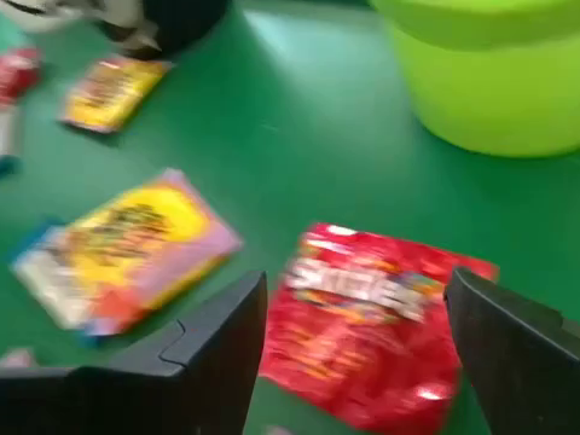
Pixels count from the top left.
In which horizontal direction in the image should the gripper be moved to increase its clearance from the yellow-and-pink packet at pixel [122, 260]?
right
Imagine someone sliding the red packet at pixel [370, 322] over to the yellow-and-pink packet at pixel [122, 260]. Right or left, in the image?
left
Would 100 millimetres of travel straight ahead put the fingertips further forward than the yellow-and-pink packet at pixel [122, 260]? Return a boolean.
true
